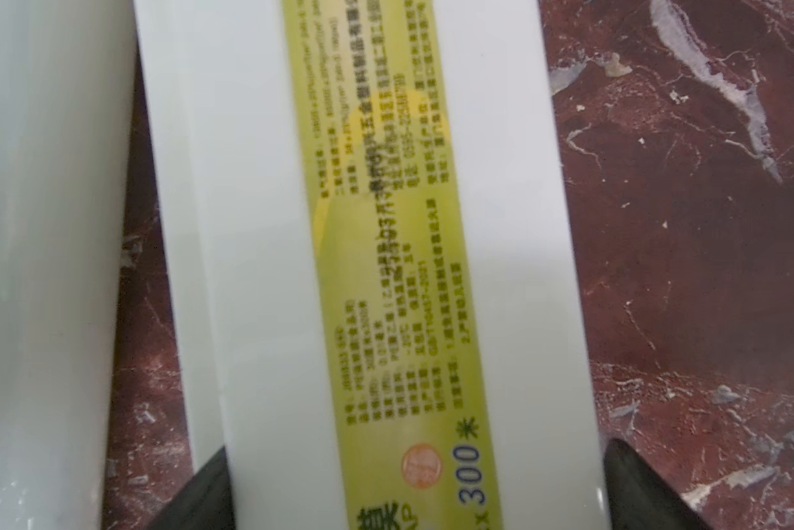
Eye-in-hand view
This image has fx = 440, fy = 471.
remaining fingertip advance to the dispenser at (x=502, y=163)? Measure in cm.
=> 1.2 cm
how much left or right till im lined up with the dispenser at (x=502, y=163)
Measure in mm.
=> 15 mm to the right
